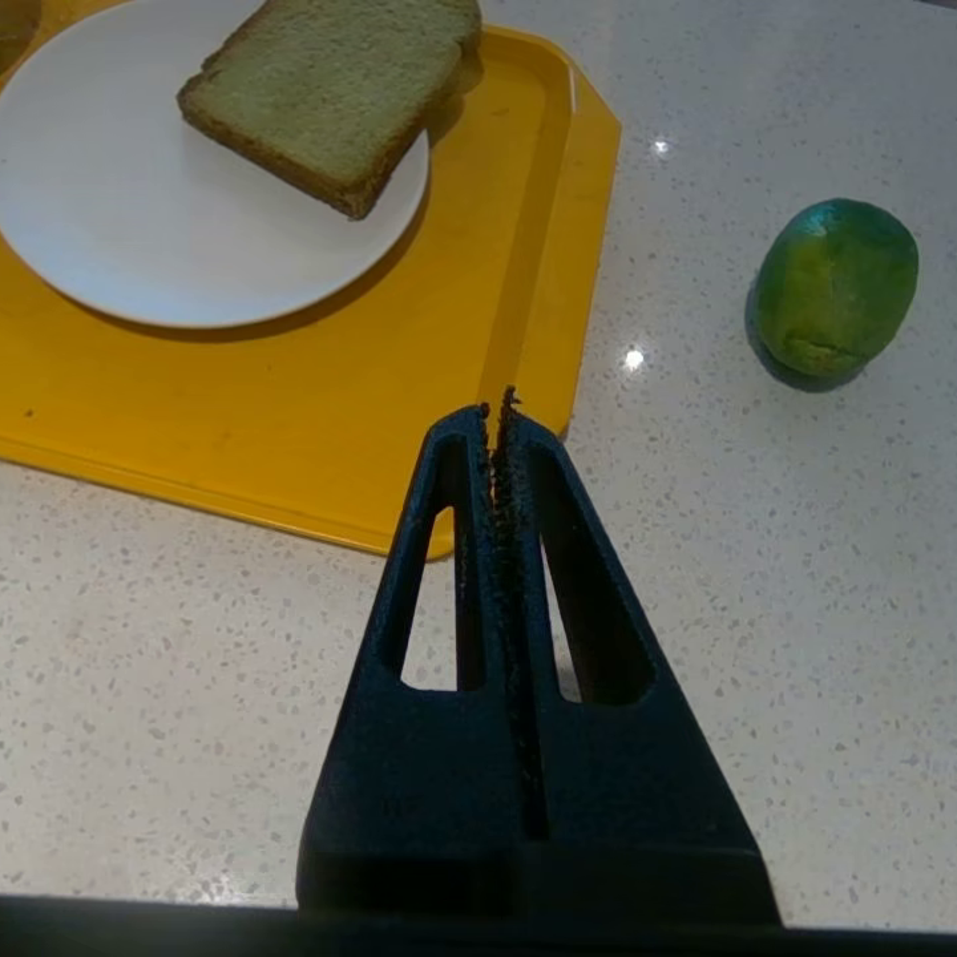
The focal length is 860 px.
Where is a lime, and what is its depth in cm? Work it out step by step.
Pixel: (836, 277)
Edge pixels: (793, 370), (875, 207)
Size in the image = sqrt((875 - 793)^2 + (370 - 207)^2) = 182 px
True size ≈ 7.2 cm
Depth = focal length * true size / size in the image = 860 * 7.2 / 182 = 34.0 cm
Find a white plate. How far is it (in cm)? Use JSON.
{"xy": [157, 227], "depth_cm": 37.4}
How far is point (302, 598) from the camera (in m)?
0.330
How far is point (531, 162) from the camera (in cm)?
43.0
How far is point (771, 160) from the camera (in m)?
0.434
